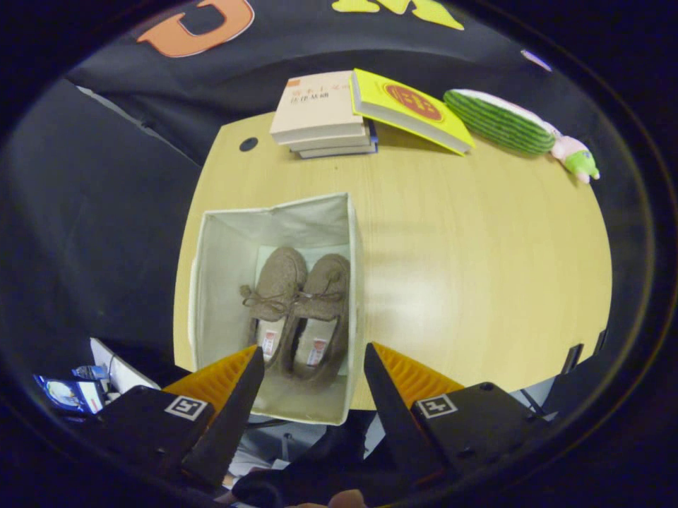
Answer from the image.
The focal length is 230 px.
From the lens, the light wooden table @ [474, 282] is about 13.2 in away.
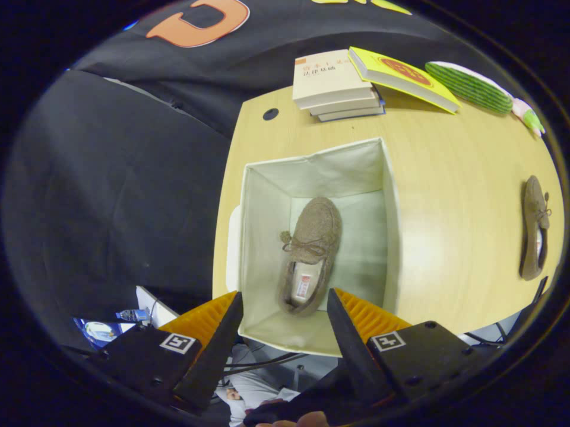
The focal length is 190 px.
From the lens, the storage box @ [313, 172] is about 10.7 in away.
